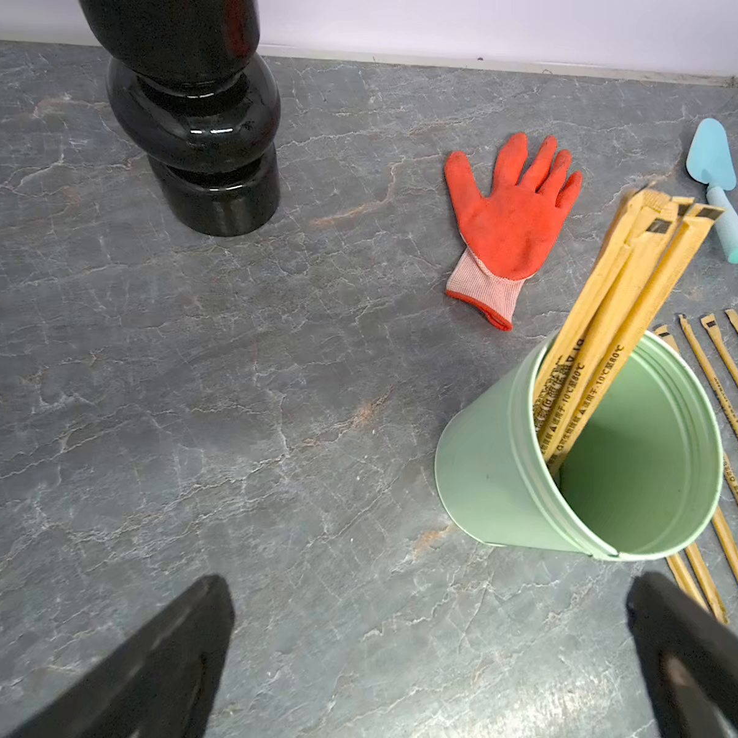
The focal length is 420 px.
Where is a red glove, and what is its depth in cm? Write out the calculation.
Position in the image: (509, 224)
Opposite edges: (450, 195), (552, 246)
Size in pixels = √((552 − 450)² + (246 − 195)²) = 114 px
Real size ≈ 11.1 cm
Depth = focal length × real size / size in pixels = 420 × 11.1 / 114 = 40.9 cm
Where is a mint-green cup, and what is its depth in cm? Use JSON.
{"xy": [657, 434], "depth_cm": 23.8}
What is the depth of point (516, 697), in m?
0.28
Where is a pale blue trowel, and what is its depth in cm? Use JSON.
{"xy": [710, 160], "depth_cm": 51.8}
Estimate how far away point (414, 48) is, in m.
0.48
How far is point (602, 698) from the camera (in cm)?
29.7
